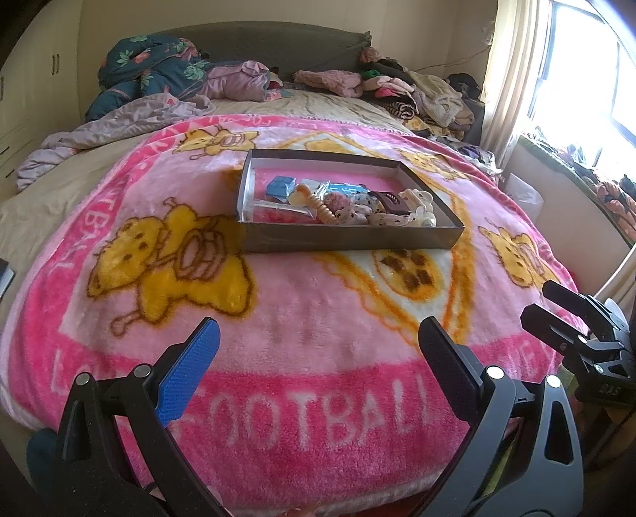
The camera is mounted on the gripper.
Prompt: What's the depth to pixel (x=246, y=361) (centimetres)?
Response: 18.1

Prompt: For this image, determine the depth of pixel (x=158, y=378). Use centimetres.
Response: 6.1

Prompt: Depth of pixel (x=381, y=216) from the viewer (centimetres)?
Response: 27.4

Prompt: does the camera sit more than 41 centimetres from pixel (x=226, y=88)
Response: yes

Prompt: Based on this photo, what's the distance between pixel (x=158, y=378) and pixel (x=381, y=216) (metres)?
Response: 0.261

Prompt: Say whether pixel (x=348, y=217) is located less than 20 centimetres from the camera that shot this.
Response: no

